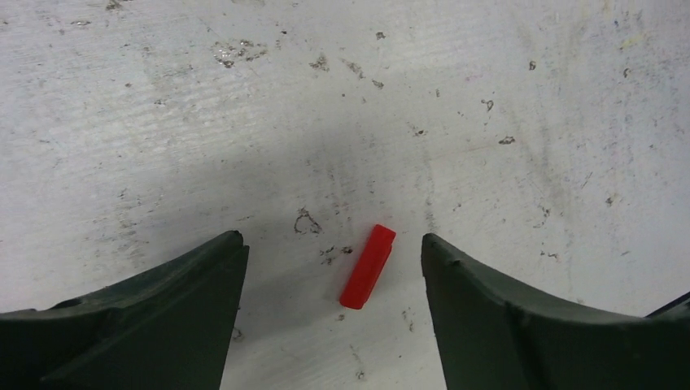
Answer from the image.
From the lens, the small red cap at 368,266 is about 17 centimeters away.
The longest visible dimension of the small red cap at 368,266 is 4 centimeters.
